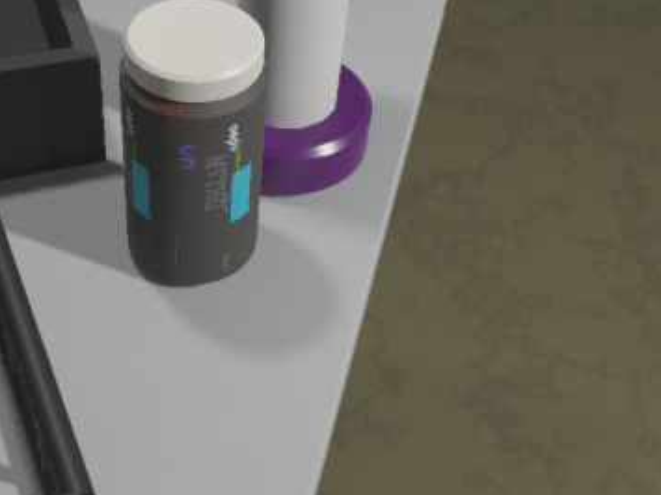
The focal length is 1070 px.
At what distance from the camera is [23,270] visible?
0.549 m

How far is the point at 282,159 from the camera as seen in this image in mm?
579

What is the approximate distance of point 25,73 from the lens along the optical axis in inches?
21.47

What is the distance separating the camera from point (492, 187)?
6.442 feet

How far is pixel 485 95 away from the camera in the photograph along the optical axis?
2145 millimetres

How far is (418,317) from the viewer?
5.701 ft

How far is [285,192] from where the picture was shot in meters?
0.597
